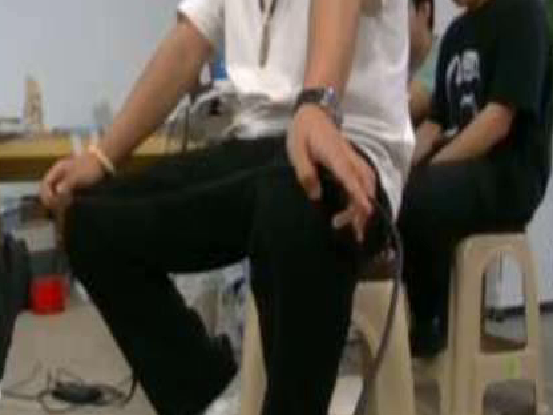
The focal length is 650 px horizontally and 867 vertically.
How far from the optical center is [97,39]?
14.825ft

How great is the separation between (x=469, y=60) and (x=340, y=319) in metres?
1.473

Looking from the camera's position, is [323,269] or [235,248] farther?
[235,248]

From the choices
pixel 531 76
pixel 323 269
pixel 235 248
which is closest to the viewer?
pixel 323 269

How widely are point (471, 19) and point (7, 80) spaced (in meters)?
3.232

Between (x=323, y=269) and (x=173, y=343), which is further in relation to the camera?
(x=173, y=343)

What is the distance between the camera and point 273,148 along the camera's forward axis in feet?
3.817

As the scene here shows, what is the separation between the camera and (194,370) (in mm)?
1234

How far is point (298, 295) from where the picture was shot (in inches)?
34.76

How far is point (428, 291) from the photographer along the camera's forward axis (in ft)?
6.837

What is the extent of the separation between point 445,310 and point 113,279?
1.214m

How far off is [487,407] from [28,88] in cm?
286.6

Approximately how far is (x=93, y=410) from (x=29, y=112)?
2105mm

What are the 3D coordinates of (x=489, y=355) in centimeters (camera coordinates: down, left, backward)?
(33.7, -64.5, -197.7)

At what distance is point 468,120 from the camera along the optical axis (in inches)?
84.93

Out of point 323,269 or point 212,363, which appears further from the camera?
point 212,363

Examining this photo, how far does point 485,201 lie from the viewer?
1.957 meters

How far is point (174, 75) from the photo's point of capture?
1.349m

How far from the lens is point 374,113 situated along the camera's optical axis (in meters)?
1.200

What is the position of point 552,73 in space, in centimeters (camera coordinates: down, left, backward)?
(-30.6, -84.6, -205.4)

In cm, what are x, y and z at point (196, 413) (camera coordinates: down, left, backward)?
(29.9, 15.5, -123.9)

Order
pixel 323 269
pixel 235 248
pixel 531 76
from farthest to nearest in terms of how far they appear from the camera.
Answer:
pixel 531 76 > pixel 235 248 > pixel 323 269

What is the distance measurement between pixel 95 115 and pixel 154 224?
3.355 meters
